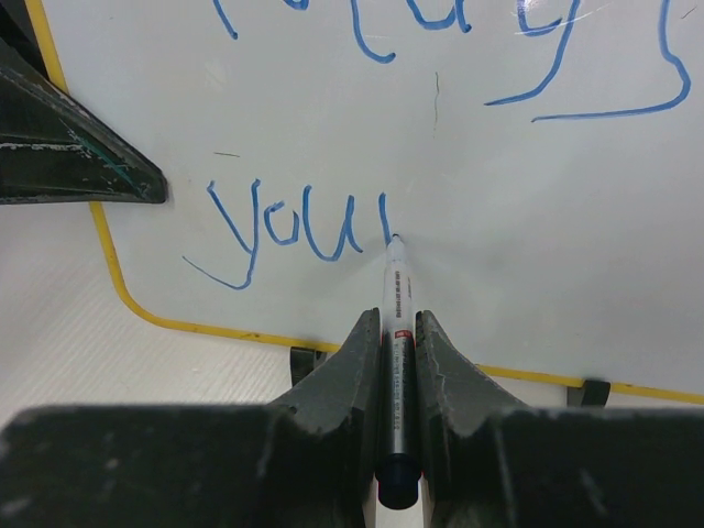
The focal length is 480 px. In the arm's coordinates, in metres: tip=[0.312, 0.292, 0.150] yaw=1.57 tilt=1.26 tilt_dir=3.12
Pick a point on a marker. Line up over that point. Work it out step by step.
Marker: pixel (398, 442)
Going straight down, the gripper lands at: (399, 319)
Gap right in the picture ≈ -0.002 m
Gap up in the picture ≈ -0.037 m
Picture right, in the arm's axes = (cos(yaw), sin(yaw)) = (cos(1.57), sin(1.57)) = (0.001, 1.000)
Picture up, in the arm's axes = (-sin(yaw), cos(yaw)) = (-1.000, 0.001)
Move = gap right · picture right + gap up · picture up = -0.002 · (0.001, 1.000) + (-0.037) · (-1.000, 0.001) = (0.037, -0.002) m
Goal = tip + move = (0.312, 0.292) + (0.037, -0.002) = (0.349, 0.290) m
Length of the move = √(0.037² + (-0.002)²) = 0.037 m
Lined up before the move (within 0.02 m)? 0.037 ≥ 0.02, so no
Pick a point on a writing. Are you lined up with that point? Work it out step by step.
Writing: pixel (250, 246)
Going straight down, the gripper lands at: (399, 319)
Gap right in the picture ≈ -0.069 m
Gap up in the picture ≈ 0.053 m
Picture right, in the arm's axes = (cos(yaw), sin(yaw)) = (cos(1.57), sin(1.57)) = (0.001, 1.000)
Picture up, in the arm's axes = (-sin(yaw), cos(yaw)) = (-1.000, 0.001)
Move = gap right · picture right + gap up · picture up = -0.069 · (0.001, 1.000) + 0.053 · (-1.000, 0.001) = (-0.053, -0.069) m
Goal = tip + move = (0.312, 0.292) + (-0.053, -0.069) = (0.259, 0.223) m
Length of the move = √((-0.053)² + (-0.069)²) = 0.087 m
Lined up (within 0.02 m)? 0.087 ≥ 0.02, so no
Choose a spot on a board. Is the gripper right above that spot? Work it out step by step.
Board: pixel (606, 154)
Going straight down, the gripper lands at: (399, 319)
Gap right in the picture ≈ 0.080 m
Gap up in the picture ≈ 0.067 m
Picture right, in the arm's axes = (cos(yaw), sin(yaw)) = (cos(1.57), sin(1.57)) = (0.001, 1.000)
Picture up, in the arm's axes = (-sin(yaw), cos(yaw)) = (-1.000, 0.001)
Move = gap right · picture right + gap up · picture up = 0.080 · (0.001, 1.000) + 0.067 · (-1.000, 0.001) = (-0.067, 0.080) m
Goal = tip + move = (0.312, 0.292) + (-0.067, 0.080) = (0.245, 0.372) m
Length of the move = √((-0.067)² + 0.080²) = 0.104 m
Lined up (within 0.02 m)? 0.104 ≥ 0.02, so no
